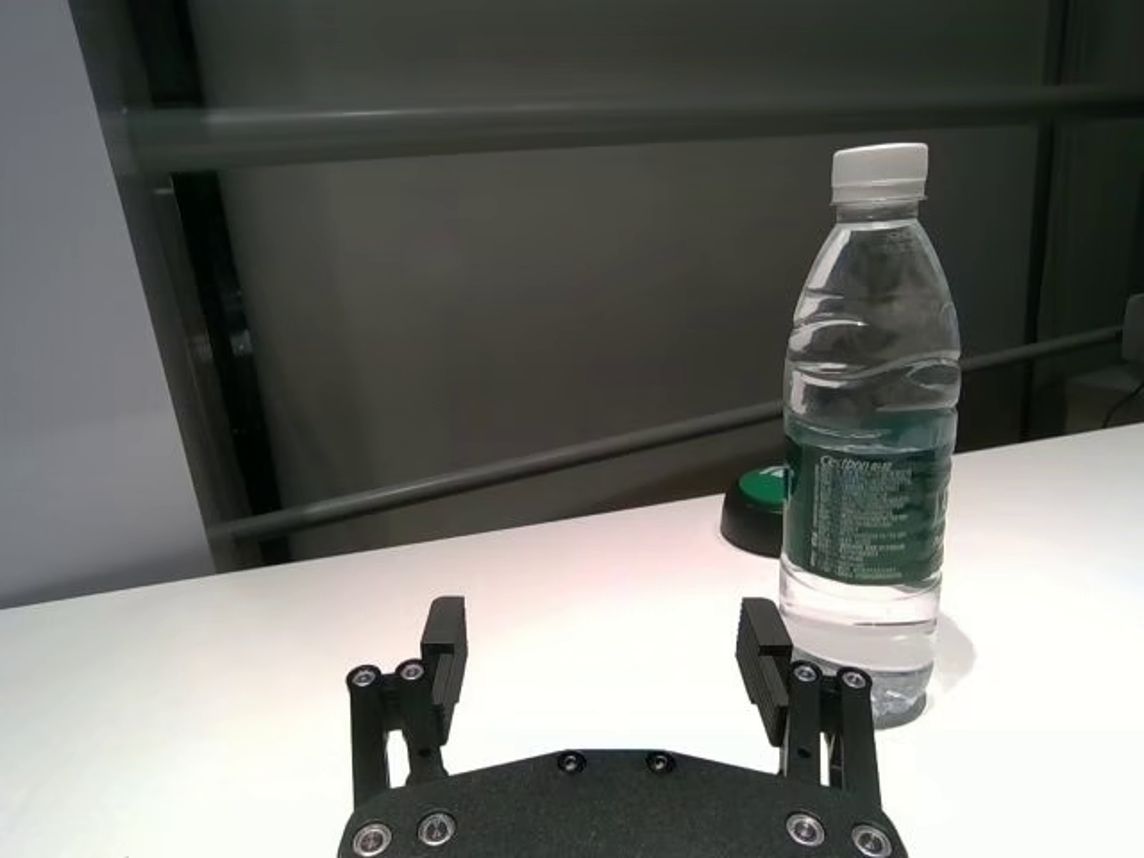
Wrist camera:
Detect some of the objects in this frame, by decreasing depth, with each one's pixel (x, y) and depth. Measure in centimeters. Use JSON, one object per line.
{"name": "green and black button", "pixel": [753, 508], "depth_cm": 43.6}
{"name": "clear plastic water bottle", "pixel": [873, 372], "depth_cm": 24.3}

